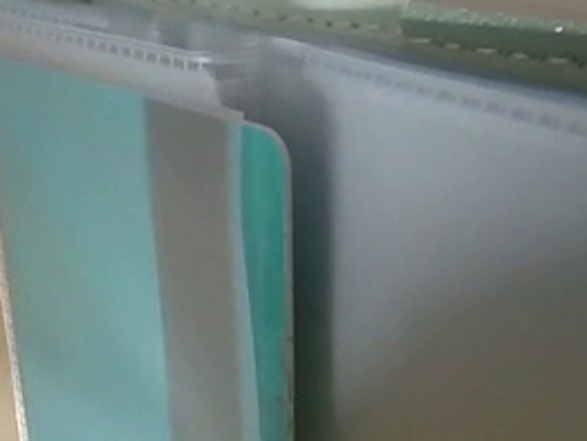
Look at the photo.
**Using depth, how far is the spot at pixel x=133, y=314 from the spot at pixel x=243, y=231?**
Approx. 2.4 cm

**Find out if the spot at pixel x=243, y=231 is farther than 20 cm from the camera**
No

**The spot at pixel x=565, y=162 and the spot at pixel x=200, y=191: distance?**
Approx. 3.7 cm

